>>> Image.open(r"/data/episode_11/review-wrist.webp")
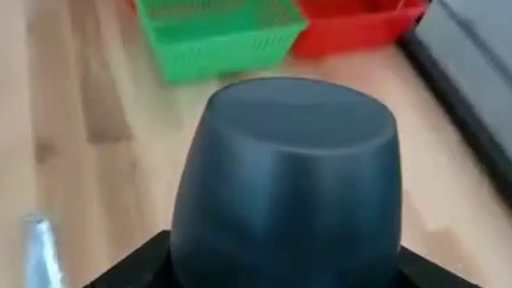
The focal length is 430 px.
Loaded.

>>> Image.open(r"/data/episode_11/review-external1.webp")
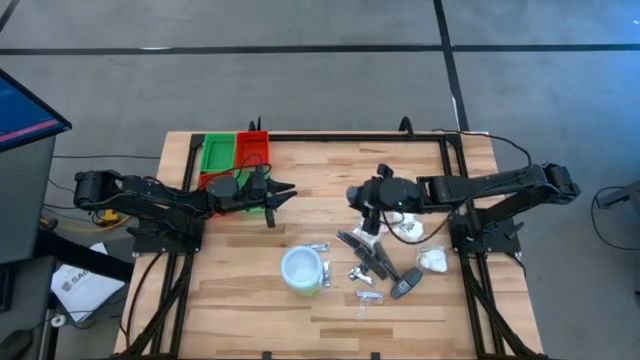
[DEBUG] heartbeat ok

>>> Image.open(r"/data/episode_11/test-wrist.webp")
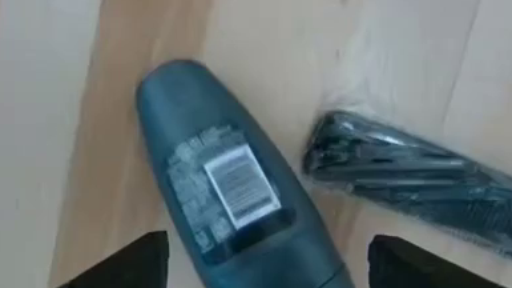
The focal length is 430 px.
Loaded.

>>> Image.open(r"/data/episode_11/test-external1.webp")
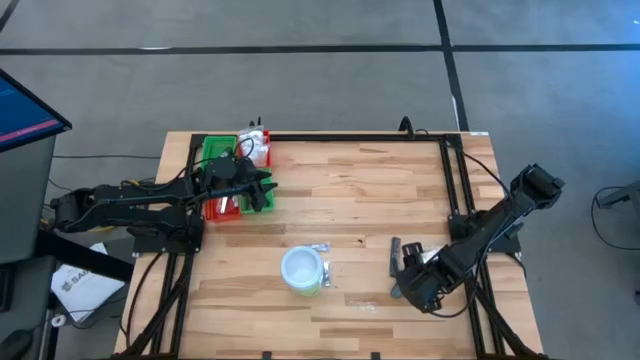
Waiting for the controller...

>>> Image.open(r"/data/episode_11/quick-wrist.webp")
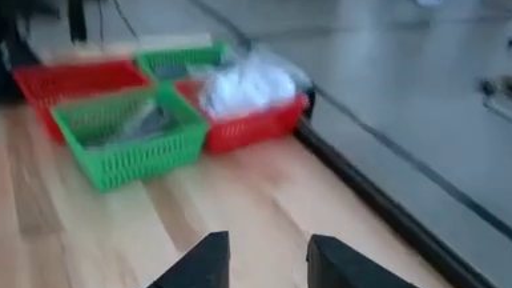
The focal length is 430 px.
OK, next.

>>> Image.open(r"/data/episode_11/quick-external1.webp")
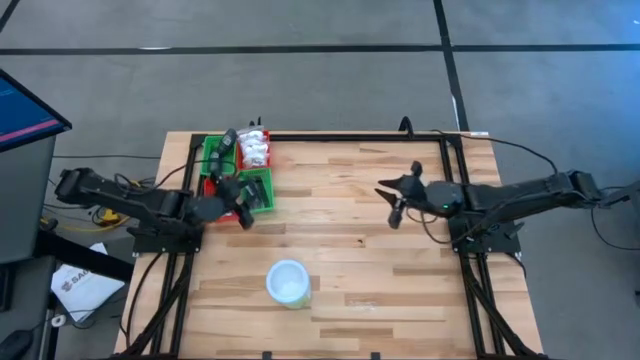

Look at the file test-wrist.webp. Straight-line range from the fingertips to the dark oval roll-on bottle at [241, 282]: 2.4 cm.
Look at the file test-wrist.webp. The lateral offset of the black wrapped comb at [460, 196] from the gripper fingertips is 7.8 cm right.
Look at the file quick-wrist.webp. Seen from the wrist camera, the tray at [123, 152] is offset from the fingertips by 12.0 cm left.
